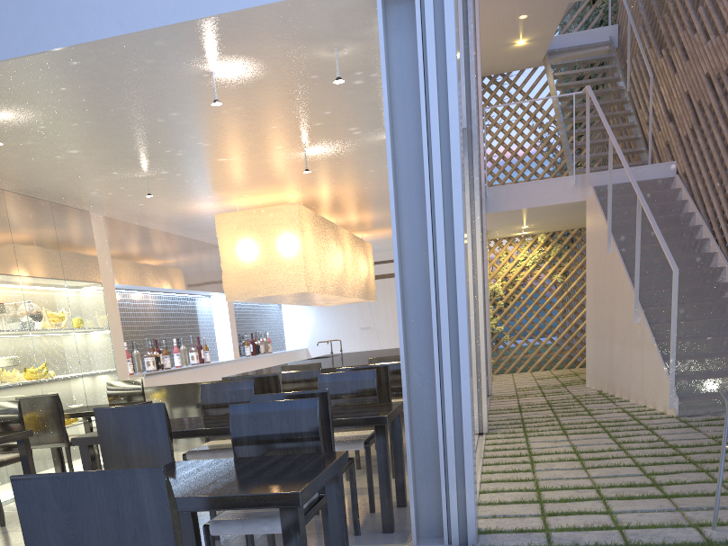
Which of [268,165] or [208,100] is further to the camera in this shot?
[268,165]

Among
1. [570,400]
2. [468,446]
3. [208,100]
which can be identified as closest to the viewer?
[468,446]

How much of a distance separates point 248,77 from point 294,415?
3.79 ft

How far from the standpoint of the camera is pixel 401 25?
1911mm

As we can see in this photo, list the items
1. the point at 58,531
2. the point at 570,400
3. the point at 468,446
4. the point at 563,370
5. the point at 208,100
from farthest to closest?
the point at 563,370, the point at 570,400, the point at 208,100, the point at 468,446, the point at 58,531

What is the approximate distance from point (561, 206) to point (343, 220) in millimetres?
1574

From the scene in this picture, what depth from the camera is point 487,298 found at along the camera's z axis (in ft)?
17.8

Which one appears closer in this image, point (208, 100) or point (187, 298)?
point (208, 100)

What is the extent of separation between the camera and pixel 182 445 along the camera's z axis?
3.90m

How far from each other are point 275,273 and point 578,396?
218 centimetres

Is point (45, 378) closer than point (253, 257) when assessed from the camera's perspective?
Yes

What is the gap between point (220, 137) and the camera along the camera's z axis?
2.89 m

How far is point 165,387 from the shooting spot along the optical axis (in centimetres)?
394

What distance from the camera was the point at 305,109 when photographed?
2692 millimetres

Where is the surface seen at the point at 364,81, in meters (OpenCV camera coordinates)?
(-0.01, -0.52, 2.49)

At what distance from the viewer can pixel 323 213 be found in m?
4.84

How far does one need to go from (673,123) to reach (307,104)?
371 cm

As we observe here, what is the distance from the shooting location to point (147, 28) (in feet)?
6.36

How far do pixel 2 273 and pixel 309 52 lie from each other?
170 centimetres

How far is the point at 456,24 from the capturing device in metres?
1.87

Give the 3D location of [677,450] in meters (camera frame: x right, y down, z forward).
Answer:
(1.15, 0.62, 2.71)

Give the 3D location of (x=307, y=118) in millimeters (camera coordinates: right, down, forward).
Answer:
(-193, -476, 2795)

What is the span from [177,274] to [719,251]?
10.5 feet
